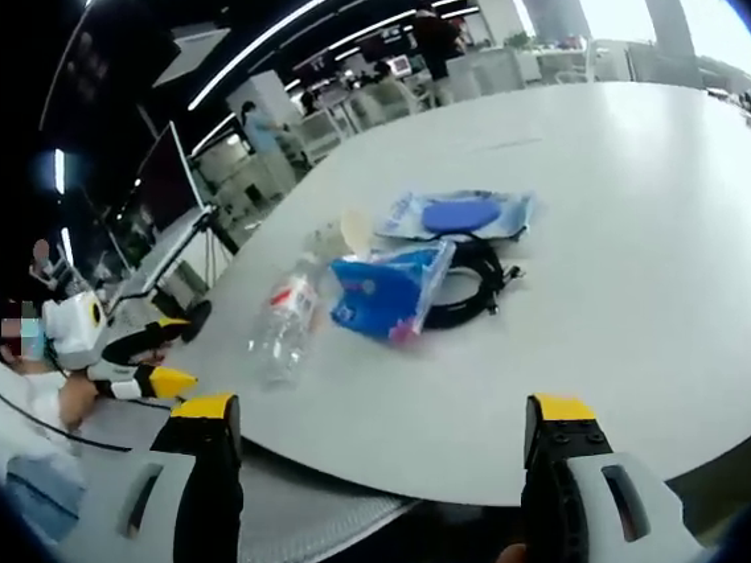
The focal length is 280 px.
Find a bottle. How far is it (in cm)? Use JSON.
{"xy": [283, 324], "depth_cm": 28.9}
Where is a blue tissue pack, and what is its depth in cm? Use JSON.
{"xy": [389, 287], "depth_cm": 27.9}
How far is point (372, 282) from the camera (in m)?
0.295
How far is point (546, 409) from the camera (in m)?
0.076
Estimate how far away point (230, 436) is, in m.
0.072
